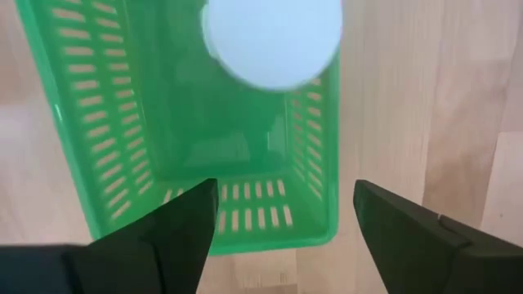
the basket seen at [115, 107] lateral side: left
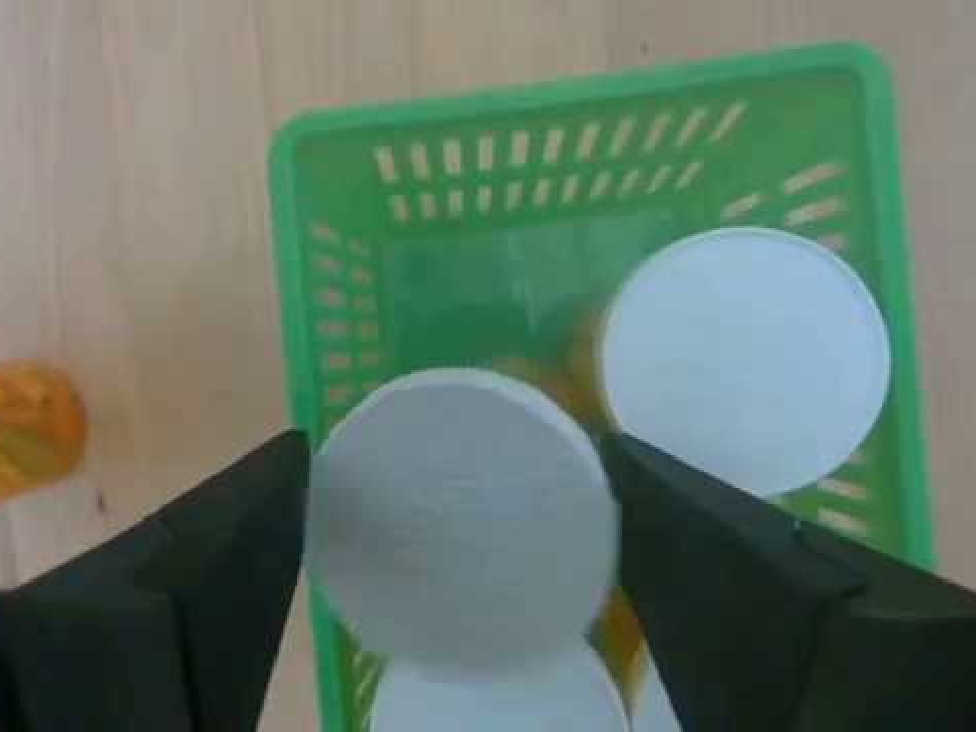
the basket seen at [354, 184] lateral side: left
